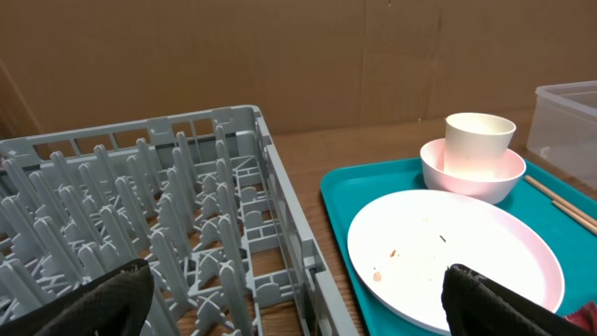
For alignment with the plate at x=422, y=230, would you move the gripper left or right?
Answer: right
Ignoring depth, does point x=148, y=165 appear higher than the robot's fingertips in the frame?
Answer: yes
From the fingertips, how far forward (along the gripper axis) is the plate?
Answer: 7.9 inches
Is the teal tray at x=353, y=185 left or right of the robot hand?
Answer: right
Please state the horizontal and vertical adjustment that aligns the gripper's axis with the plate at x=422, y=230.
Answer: right: 5.4 inches, down: 5.3 inches
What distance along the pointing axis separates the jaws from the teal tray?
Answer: 12.1 inches
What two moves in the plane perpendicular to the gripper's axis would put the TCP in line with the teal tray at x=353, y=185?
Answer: right: 3.0 inches, down: 5.5 inches
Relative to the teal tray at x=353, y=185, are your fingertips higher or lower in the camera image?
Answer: lower
